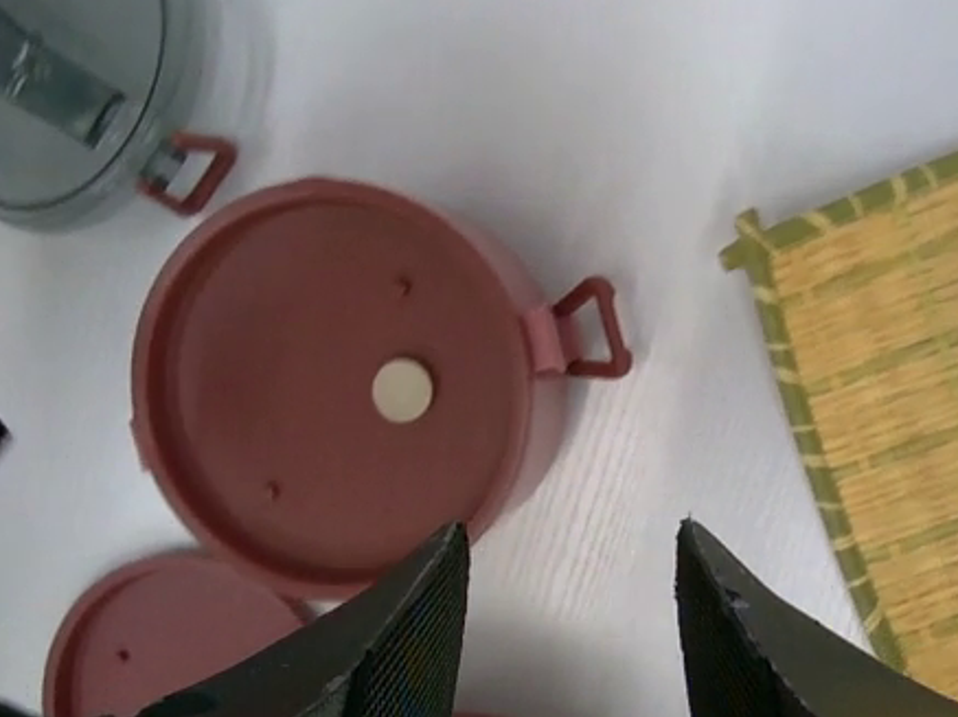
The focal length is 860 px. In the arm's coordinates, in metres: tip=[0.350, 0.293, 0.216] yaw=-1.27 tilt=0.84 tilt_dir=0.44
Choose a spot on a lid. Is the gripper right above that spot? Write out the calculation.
Lid: at (332, 356)
Where the gripper would land: (651, 447)
Error right in the picture ≈ -0.107 m
Error up in the picture ≈ 0.035 m
Picture right, in the arm's axes = (cos(yaw), sin(yaw)) = (cos(-1.27), sin(-1.27)) = (0.296, -0.955)
Picture up, in the arm's axes = (-sin(yaw), cos(yaw)) = (0.955, 0.296)
Move = error right · picture right + error up · picture up = -0.107 · (0.296, -0.955) + 0.035 · (0.955, 0.296) = (0.002, 0.113) m
Target = tip + move = (0.350, 0.293) + (0.002, 0.113) = (0.352, 0.406) m
Distance to move = √(0.002² + 0.113²) = 0.113 m
Lined up (within 0.02 m)? 0.113 ≥ 0.02, so no
